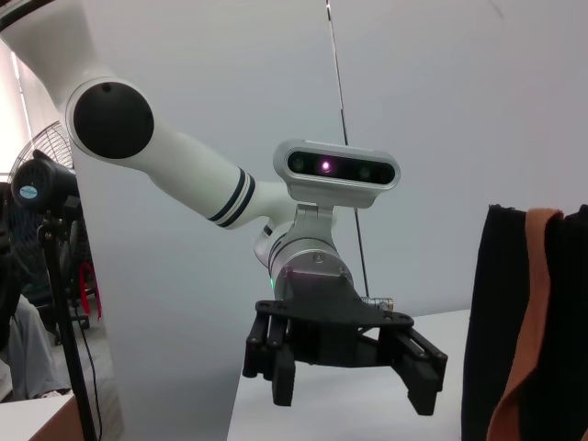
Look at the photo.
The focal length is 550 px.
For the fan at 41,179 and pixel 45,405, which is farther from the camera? The fan at 41,179 sits farther back.
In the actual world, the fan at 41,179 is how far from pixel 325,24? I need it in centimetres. They're about 102.0 centimetres apart.
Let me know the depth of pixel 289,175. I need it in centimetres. 42.4 centimetres from the camera.
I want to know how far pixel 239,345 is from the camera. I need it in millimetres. Maybe 837 millimetres.
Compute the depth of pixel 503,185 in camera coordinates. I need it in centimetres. The depth is 80.4 centimetres.
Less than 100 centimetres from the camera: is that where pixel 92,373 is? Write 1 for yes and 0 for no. 0
